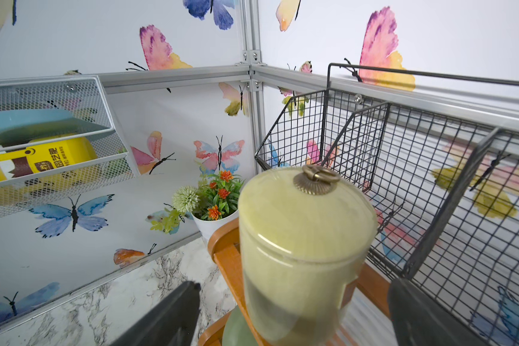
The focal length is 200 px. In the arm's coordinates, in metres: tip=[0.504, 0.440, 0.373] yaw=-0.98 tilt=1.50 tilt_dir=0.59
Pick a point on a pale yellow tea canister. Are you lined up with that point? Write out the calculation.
Pale yellow tea canister: at (308, 222)
Spot straight below the gripper: (299, 295)
Error right in the image ≈ 0.003 m
Error up in the image ≈ 0.017 m
Image right, in the arm's axes = (cos(yaw), sin(yaw)) = (cos(-0.98), sin(-0.98)) = (0.557, -0.830)
Image up, in the arm's axes = (-sin(yaw), cos(yaw)) = (0.830, 0.557)
Move = error right × image right + error up × image up = 0.003 × (0.557, -0.830) + 0.017 × (0.830, 0.557) = (0.016, 0.007) m
Goal = tip + move = (0.504, 0.440) + (0.016, 0.007) = (0.520, 0.447) m
Distance to move = √(0.016² + 0.007²) = 0.017 m
Lined up (within 0.02 m)? 0.017 < 0.02, so yes
